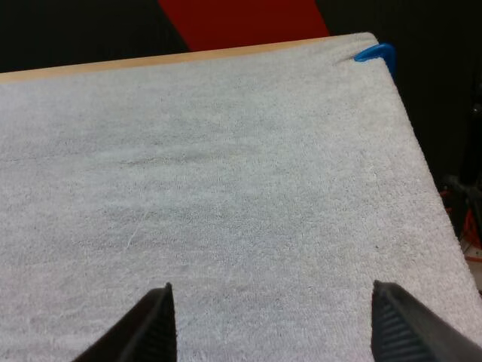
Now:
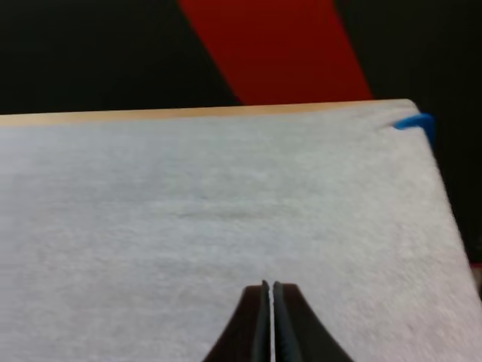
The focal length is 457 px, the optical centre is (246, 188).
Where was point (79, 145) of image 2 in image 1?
[19, 104]
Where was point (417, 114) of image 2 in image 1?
[377, 45]
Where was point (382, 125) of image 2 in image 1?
[342, 59]
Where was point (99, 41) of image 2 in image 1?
out of view
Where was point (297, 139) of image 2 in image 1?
[254, 79]
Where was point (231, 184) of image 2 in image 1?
[185, 128]
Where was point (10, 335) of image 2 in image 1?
out of view
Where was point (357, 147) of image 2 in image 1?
[316, 82]
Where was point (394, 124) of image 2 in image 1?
[354, 57]
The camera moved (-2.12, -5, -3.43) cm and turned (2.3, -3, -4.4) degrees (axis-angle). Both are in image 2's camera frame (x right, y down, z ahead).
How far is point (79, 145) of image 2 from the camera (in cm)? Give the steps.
Match in image 1: (19, 104)
Lens distortion: small
Without the rotation = (19, 104) rotated by (-2.3, 3, 4.4) degrees = (56, 109)
Disparity in y = 109 - 145 = -36 px
Pixels from centre = 109 - 188 = -79 px
Depth = (focal length * move down - pixels from centre * move ahead) / disparity = (457 * (-5) - (-79) * (-3.43)) / (-36) = (-2285 - 270.97) / (-36) = -2555.97 / (-36) = 71.0 cm
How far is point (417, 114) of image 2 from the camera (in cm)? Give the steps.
Match in image 1: (377, 45)
Lens distortion: small
Without the rotation = (377, 45) rotated by (-2.3, 3, 4.4) degrees = (412, 74)
Disparity in y = 74 - 114 = -40 px
Pixels from centre = 74 - 188 = -114 px
Depth = (focal length * move down - pixels from centre * move ahead) / disparity = (457 * (-5) - (-114) * (-3.43)) / (-40) = (-2285 - 391.02) / (-40) = -2676.02 / (-40) = 66.9 cm
